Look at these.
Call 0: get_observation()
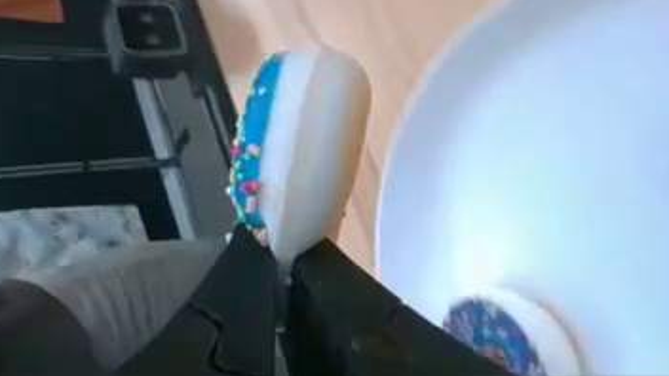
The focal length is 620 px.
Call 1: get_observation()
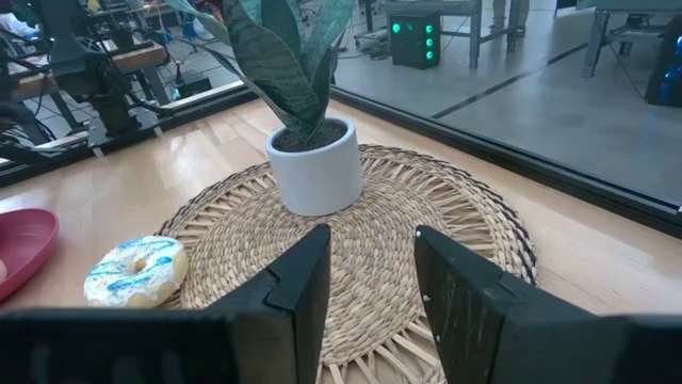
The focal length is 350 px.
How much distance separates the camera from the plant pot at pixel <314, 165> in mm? 334 millimeters
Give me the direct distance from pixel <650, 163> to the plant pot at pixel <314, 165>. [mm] 1818 millimeters
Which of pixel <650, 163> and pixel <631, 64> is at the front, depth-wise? pixel <650, 163>
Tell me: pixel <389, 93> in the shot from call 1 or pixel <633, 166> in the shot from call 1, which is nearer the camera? pixel <633, 166> in the shot from call 1
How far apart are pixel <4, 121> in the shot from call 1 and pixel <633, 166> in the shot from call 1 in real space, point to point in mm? 2019 millimeters
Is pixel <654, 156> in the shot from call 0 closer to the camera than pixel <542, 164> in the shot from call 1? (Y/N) Y
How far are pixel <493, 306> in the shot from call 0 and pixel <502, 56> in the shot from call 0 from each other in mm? 86 millimeters
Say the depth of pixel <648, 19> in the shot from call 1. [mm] 2176 millimeters
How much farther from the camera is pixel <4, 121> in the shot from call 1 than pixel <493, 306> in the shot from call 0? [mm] 201 millimeters
